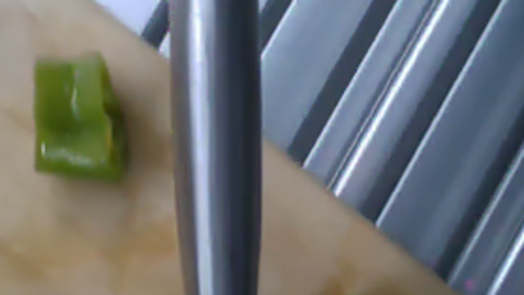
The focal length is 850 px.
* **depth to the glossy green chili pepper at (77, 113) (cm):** 32.1
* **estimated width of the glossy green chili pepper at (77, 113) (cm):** 3.4
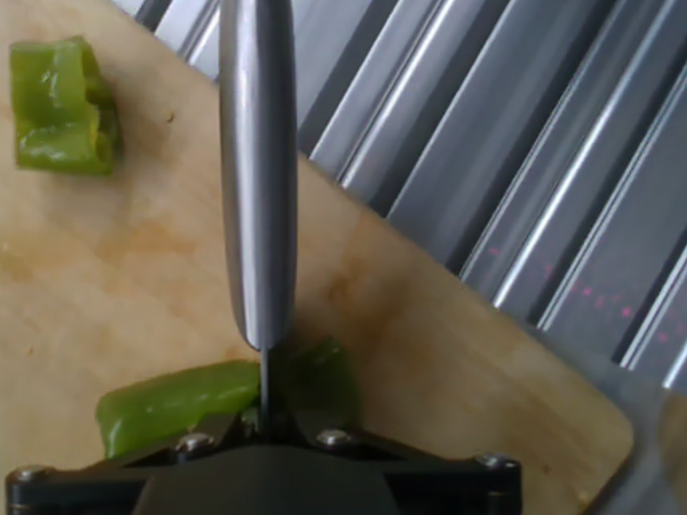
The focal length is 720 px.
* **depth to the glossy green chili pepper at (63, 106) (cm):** 25.1
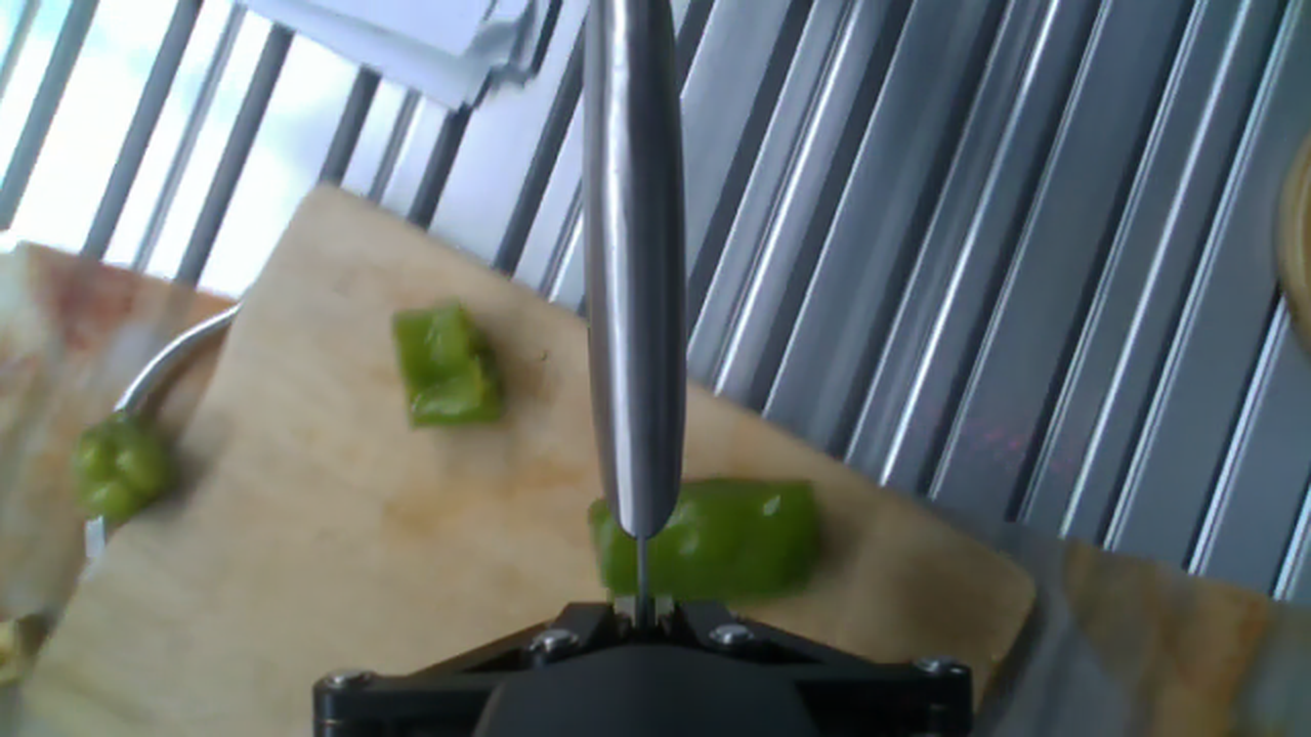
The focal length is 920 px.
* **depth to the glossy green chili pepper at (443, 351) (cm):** 34.1
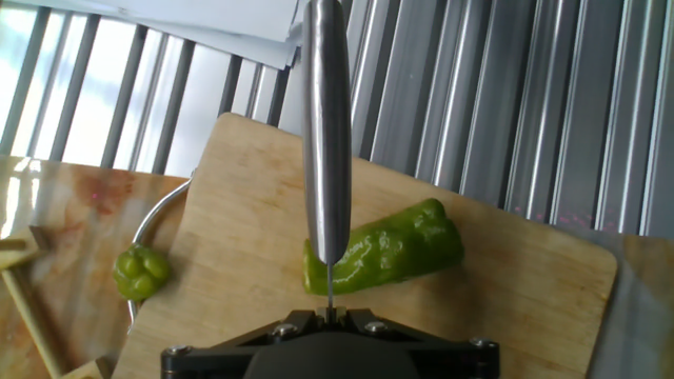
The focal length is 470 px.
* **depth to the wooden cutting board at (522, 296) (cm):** 36.6
